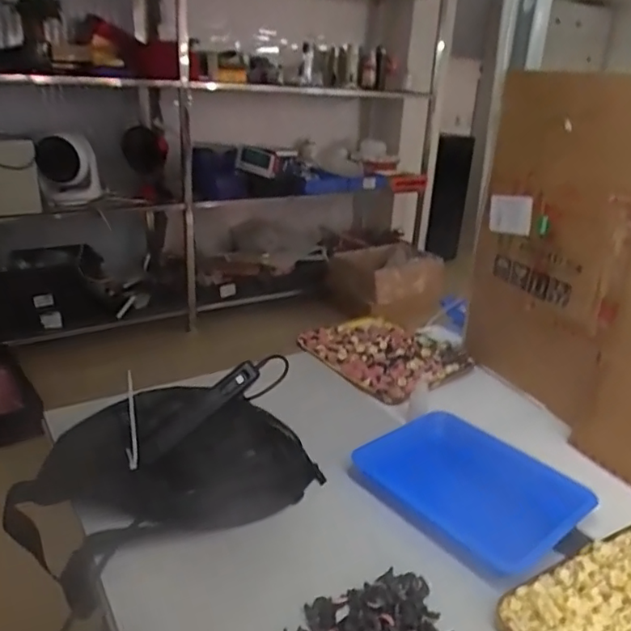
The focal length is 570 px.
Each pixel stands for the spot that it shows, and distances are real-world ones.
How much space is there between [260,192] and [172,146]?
44.2 centimetres

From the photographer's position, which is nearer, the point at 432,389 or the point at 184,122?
the point at 432,389

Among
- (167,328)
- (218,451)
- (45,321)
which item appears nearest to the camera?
(218,451)

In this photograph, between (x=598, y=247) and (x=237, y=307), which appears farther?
(x=237, y=307)

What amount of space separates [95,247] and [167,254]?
350mm

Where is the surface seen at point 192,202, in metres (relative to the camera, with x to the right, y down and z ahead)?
(-0.508, -0.465, 2.347)

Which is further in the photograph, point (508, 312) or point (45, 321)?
point (45, 321)

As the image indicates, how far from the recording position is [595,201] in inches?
26.11

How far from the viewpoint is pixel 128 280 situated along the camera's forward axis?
243.5 cm

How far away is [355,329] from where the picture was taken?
3.205 feet

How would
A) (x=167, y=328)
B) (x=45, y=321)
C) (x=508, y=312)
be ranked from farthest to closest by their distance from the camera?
(x=167, y=328)
(x=45, y=321)
(x=508, y=312)

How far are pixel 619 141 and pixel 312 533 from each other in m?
0.530

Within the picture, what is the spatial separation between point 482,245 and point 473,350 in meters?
0.180

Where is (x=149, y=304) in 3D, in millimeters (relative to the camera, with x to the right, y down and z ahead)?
(-729, -48, 2498)

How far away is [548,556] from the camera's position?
0.525m

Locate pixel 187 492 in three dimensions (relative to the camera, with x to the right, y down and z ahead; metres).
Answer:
(-0.128, 0.177, 0.570)

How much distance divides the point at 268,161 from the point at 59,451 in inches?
76.46

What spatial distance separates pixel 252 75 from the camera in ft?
8.618

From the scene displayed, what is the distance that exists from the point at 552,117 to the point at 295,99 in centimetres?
216.0

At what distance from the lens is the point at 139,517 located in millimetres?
551

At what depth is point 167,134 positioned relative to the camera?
2.457 m

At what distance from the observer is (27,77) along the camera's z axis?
1.766 m

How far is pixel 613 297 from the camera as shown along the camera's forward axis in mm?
660
